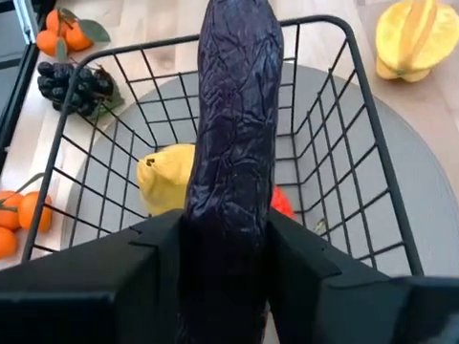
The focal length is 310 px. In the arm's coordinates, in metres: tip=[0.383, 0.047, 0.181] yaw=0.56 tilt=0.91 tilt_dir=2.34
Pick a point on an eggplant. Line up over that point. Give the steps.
Eggplant: at (232, 124)
Where the gripper would land: (219, 221)
Gap right in the image ≈ 0.010 m
Gap up in the image ≈ 0.015 m
Image right, in the arm's axes = (cos(yaw), sin(yaw)) = (cos(0.56), sin(0.56)) = (0.847, 0.531)
Image up, in the arm's axes = (-sin(yaw), cos(yaw)) = (-0.531, 0.847)
Move = gap right × image right + gap up × image up = 0.010 × (0.847, 0.531) + 0.015 × (-0.531, 0.847) = (0.001, 0.018) m
Target = tip + move = (0.383, 0.047) + (0.001, 0.018) = (0.384, 0.065) m
Length of the move = √(0.001² + 0.018²) = 0.018 m
Lined up already (within 0.02 m)? 0.018 < 0.02, so yes
